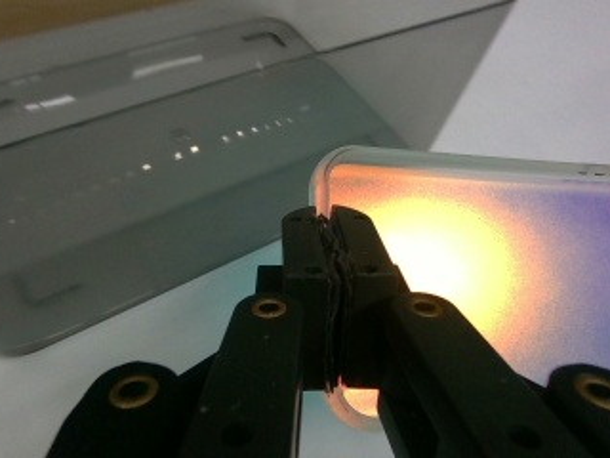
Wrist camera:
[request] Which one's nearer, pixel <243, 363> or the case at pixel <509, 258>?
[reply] Pixel <243, 363>.
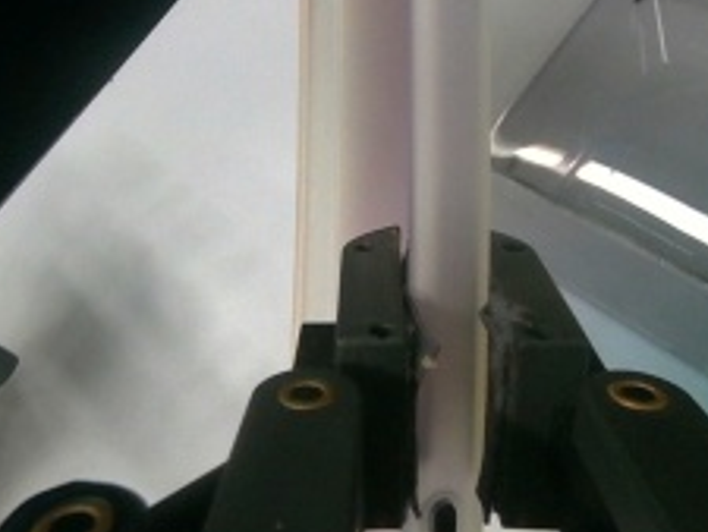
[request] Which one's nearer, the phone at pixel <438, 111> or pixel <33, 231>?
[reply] The phone at pixel <438, 111>.
